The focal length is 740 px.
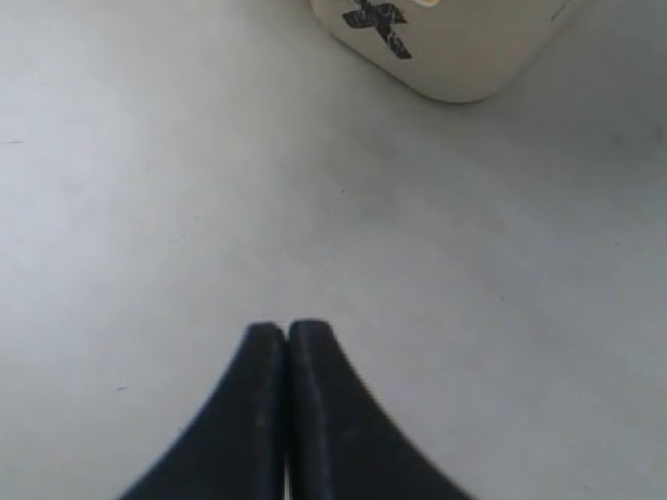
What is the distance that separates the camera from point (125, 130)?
473 millimetres

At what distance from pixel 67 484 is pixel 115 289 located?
0.346ft

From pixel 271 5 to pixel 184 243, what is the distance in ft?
0.627

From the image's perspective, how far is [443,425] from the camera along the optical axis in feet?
1.342

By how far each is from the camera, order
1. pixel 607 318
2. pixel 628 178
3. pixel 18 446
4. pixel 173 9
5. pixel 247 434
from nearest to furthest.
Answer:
pixel 247 434 < pixel 18 446 < pixel 607 318 < pixel 628 178 < pixel 173 9

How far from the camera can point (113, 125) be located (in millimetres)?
475

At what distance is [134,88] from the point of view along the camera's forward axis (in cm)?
48.6

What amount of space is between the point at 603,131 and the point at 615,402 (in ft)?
0.560

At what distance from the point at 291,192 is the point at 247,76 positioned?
9.4 centimetres

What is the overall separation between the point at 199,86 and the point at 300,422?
16.72 inches

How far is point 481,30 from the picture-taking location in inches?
15.77

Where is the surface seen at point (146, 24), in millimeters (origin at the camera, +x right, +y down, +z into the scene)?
(-132, -159, 507)

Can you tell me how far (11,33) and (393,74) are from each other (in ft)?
0.886

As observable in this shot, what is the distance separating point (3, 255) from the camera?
0.439 m

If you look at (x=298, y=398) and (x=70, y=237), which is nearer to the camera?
(x=298, y=398)

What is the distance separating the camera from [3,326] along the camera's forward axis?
1.388 ft

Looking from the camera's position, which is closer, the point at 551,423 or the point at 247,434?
the point at 247,434

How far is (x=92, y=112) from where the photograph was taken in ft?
1.569

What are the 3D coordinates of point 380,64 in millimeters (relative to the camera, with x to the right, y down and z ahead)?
(31, -124, 487)

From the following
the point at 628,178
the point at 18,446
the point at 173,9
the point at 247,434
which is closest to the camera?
the point at 247,434

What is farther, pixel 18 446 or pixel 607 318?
pixel 607 318

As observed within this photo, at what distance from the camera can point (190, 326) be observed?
426 millimetres

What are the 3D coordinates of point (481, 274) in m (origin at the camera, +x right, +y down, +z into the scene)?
(0.085, 0.014, 0.442)
